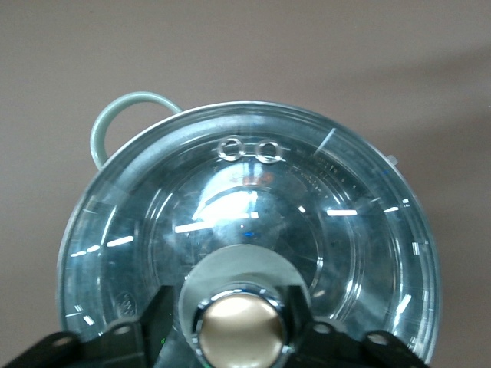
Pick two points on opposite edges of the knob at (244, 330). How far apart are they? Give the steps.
Real size ≈ 3.7 cm
Edges: (199, 330), (285, 330)
Apparent size = 285 − 199 = 86 px
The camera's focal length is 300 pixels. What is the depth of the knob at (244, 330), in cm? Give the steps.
Distance = focal length × real size / apparent size = 300 × 3.7 / 86 = 12.9 cm
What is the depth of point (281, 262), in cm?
15.4
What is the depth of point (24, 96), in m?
0.326
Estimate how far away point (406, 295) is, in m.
0.187
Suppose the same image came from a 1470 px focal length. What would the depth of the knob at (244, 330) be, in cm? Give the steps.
Distance = focal length × real size / apparent size = 1470 × 3.7 / 86 = 63.2 cm
